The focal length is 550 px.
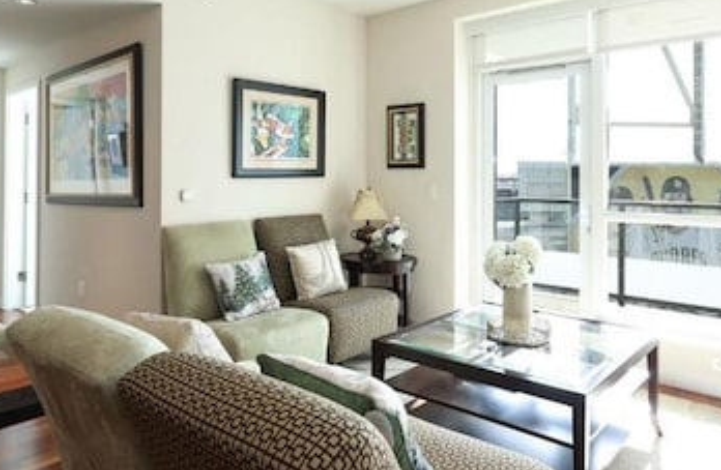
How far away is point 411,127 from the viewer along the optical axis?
429 centimetres

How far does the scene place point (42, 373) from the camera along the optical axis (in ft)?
5.12

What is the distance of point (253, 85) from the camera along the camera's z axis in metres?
3.79

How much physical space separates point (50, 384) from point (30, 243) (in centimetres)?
427

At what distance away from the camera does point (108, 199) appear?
3935 mm

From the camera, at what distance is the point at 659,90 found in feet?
10.8

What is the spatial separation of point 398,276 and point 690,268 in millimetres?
1938

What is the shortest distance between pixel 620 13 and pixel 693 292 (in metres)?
1.85

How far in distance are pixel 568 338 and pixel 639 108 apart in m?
1.74

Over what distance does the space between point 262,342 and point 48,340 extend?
1.54 metres

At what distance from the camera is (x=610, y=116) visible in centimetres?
351

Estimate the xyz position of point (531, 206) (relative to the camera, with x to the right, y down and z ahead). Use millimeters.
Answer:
(1290, -233, 4018)

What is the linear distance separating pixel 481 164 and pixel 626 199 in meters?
1.12

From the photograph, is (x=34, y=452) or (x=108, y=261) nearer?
(x=34, y=452)

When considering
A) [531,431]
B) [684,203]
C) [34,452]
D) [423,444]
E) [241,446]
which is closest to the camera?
[241,446]

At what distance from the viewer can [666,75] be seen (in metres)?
3.24

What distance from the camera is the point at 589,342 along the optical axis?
8.33 ft

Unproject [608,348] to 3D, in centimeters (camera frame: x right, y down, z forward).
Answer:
(111, 49, 245)

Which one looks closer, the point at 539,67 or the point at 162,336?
the point at 162,336

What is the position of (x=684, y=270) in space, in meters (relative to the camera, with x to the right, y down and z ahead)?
(2.05, 0.21, 3.37)

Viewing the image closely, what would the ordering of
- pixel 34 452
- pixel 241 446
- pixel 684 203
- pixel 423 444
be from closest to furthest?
pixel 241 446
pixel 423 444
pixel 34 452
pixel 684 203

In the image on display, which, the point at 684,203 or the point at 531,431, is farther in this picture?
the point at 684,203

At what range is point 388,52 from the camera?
14.5 feet
